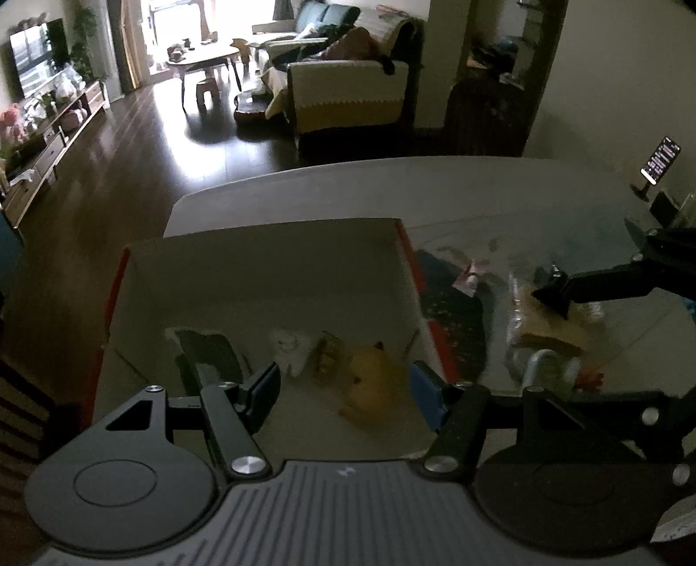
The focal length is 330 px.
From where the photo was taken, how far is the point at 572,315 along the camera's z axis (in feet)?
1.131

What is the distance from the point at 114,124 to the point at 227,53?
1.365 m

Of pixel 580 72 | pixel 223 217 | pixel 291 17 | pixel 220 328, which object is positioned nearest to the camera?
pixel 220 328

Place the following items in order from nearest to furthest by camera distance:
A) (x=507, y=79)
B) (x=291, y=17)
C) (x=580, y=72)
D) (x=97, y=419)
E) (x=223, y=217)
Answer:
1. (x=97, y=419)
2. (x=223, y=217)
3. (x=580, y=72)
4. (x=507, y=79)
5. (x=291, y=17)

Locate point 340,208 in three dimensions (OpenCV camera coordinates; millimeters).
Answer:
(-11, -109, 472)

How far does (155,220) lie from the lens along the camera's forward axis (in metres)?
1.560

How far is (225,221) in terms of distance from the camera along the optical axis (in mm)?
446

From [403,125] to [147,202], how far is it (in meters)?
1.645

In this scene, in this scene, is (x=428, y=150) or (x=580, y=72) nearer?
(x=580, y=72)

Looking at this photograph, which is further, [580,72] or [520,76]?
[520,76]

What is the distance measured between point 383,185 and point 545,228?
28.7 centimetres

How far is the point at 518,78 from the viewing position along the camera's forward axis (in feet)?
7.584

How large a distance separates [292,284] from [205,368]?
0.141m

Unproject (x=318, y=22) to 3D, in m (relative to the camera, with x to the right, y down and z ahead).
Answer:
(-0.286, -2.554, 2.466)

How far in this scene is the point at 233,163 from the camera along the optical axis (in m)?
1.902

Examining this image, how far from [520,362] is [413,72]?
1969mm

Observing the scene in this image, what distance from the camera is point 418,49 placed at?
1617mm

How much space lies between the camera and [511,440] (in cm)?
27.5

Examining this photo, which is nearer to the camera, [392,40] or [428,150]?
[392,40]

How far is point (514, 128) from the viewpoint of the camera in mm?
1176

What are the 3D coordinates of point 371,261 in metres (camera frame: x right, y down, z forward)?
(0.025, -0.022, 0.341)

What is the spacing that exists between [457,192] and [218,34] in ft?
12.987

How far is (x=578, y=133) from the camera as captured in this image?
2.953 ft
